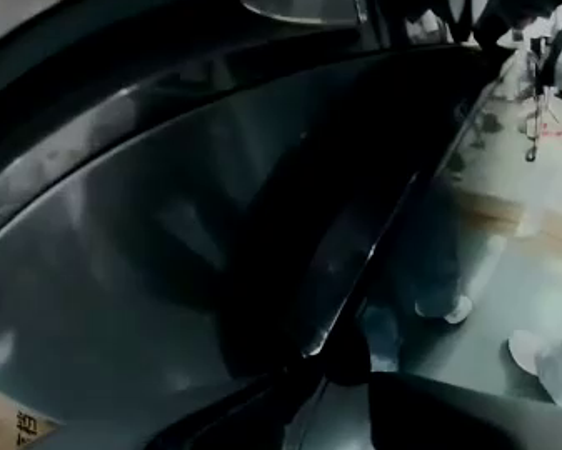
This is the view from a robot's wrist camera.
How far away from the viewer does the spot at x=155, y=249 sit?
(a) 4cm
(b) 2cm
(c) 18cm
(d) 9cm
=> d
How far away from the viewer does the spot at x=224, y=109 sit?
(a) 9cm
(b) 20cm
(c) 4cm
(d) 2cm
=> a
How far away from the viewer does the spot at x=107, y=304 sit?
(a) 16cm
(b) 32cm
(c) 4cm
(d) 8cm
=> d
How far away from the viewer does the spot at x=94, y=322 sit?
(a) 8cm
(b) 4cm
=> a
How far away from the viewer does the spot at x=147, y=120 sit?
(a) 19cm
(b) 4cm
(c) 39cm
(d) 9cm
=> d
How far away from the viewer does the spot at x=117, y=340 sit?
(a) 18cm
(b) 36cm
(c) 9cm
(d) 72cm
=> c
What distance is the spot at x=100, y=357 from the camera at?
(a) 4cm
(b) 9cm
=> b
